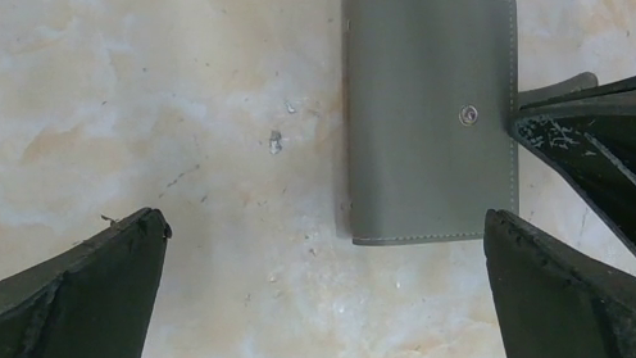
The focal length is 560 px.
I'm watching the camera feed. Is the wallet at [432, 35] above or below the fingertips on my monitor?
above

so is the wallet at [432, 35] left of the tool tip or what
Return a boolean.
false

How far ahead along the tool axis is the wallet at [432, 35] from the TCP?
roughly 0.098 metres

